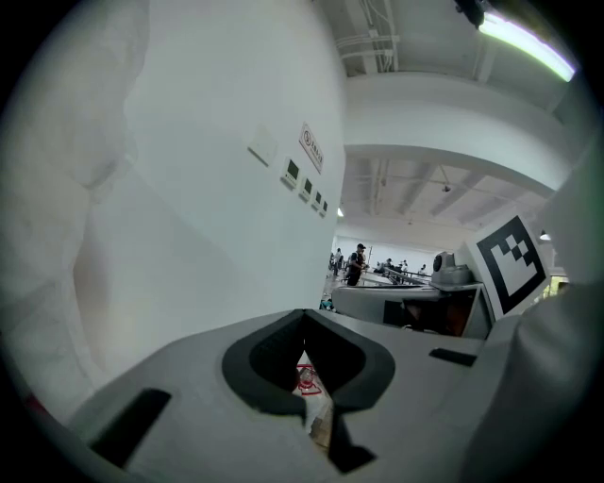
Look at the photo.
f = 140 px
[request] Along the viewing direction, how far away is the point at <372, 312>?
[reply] 10.3 cm.
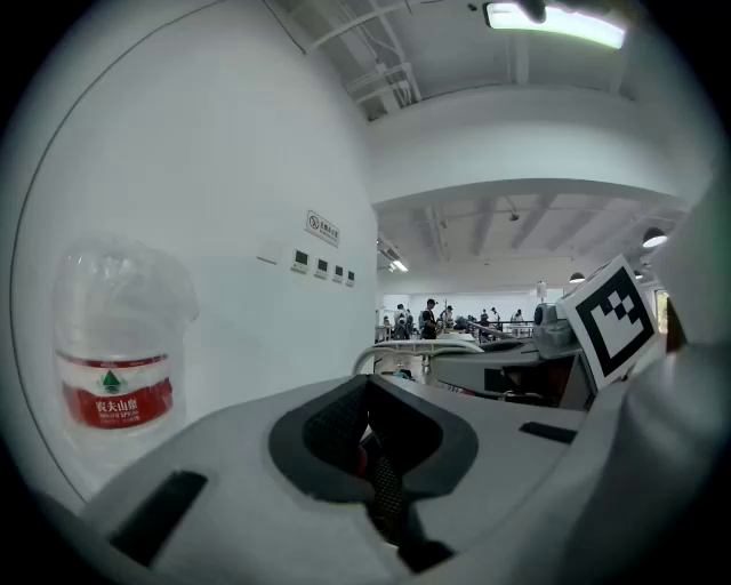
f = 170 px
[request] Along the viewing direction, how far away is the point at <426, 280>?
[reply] 495.5 cm.
